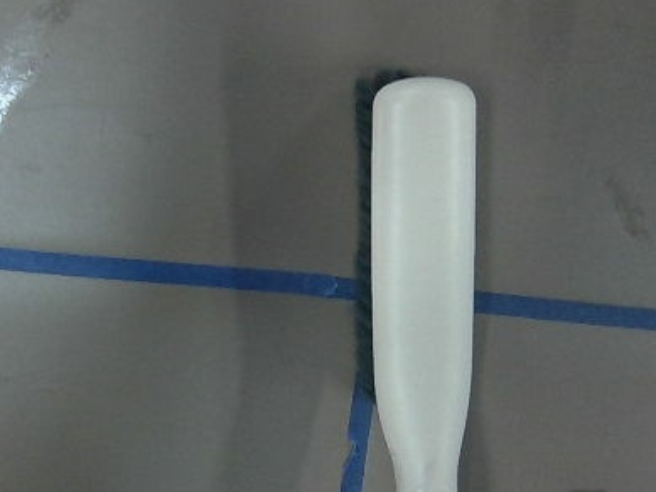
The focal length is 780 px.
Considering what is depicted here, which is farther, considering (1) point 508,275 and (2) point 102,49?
(1) point 508,275

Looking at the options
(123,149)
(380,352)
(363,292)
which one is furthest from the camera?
(363,292)

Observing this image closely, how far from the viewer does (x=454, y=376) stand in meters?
0.30

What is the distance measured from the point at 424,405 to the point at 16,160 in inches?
7.65

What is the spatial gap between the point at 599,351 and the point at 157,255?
202 mm

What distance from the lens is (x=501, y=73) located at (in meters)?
0.34

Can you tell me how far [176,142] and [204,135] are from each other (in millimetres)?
13

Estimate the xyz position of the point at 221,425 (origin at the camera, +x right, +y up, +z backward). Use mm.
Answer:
(-48, -81, -349)

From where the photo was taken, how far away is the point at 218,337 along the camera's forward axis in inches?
13.50

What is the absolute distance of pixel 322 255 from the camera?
1.123ft

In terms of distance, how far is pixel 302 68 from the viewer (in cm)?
32.9

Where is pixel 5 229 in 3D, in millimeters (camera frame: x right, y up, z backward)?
(-138, 7, -325)

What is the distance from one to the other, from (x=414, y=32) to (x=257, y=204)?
98 millimetres

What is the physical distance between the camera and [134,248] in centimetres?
33.2

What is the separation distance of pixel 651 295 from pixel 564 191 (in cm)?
6.3

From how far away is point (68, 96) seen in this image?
0.32 meters

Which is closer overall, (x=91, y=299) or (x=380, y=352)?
(x=380, y=352)

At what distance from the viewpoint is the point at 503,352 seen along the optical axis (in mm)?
359

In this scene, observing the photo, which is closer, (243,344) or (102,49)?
(102,49)

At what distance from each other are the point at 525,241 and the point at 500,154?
0.133 feet

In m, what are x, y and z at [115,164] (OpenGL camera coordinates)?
(-0.090, 0.035, -0.326)

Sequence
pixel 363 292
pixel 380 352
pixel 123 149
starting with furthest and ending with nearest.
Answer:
1. pixel 363 292
2. pixel 123 149
3. pixel 380 352

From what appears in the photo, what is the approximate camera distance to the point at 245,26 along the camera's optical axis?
32.3 centimetres
